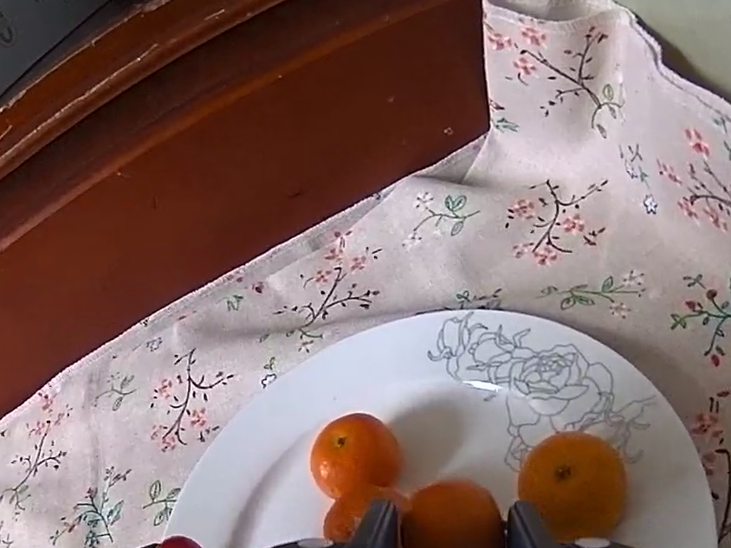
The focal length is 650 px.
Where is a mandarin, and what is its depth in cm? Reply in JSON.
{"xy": [572, 475], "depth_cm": 18.2}
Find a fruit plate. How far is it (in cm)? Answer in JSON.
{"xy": [470, 389], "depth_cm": 25.0}
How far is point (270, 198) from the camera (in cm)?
32.6
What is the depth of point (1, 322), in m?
0.32
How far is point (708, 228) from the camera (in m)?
0.23
